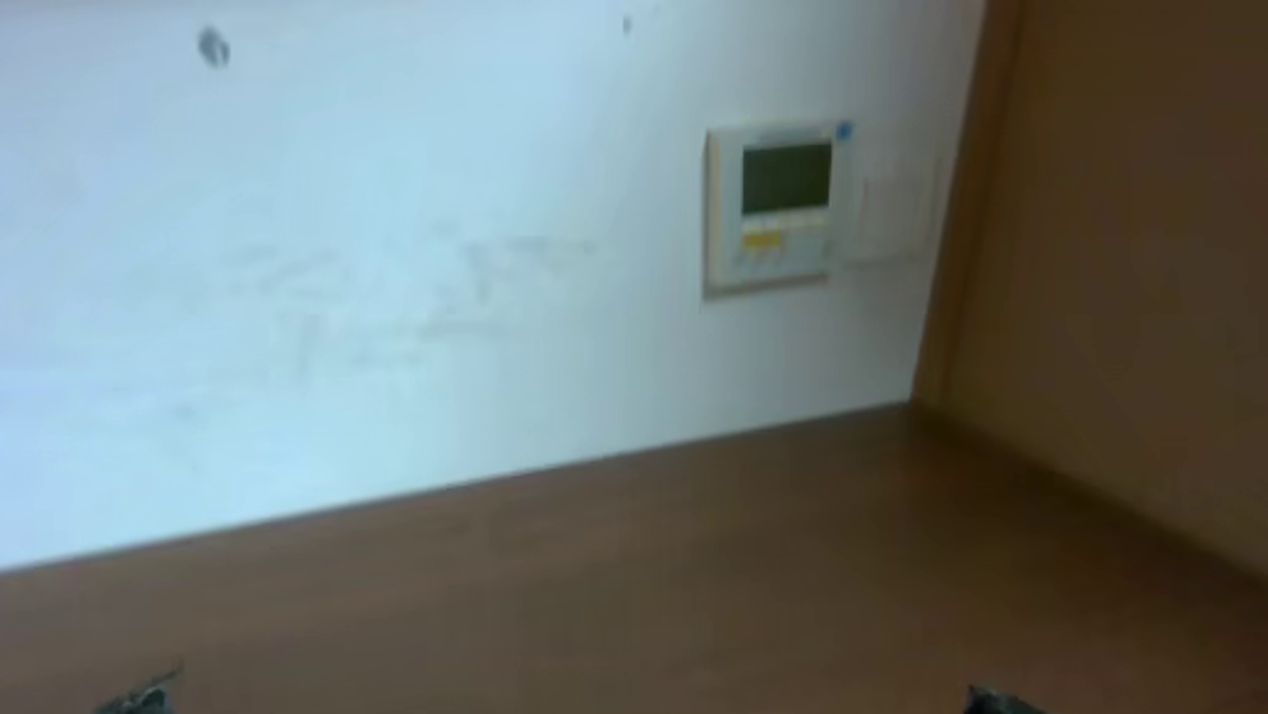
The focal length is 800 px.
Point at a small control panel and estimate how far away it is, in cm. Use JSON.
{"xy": [783, 202], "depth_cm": 64.8}
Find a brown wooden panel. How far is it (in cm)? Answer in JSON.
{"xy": [1173, 246], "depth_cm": 53.6}
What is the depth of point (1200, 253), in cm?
52.0
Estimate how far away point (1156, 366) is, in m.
0.557
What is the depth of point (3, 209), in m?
0.492
